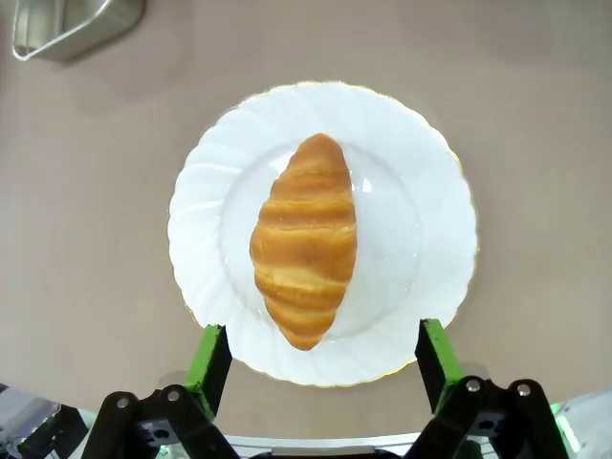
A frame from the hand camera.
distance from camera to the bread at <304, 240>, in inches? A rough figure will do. 8 inches.
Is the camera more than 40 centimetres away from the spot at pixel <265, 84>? No.
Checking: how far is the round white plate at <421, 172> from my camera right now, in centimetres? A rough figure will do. 22 centimetres.
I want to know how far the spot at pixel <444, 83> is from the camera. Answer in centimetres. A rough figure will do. 21 centimetres.
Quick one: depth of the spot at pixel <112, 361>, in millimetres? 301 millimetres.
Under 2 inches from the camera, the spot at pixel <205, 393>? No.
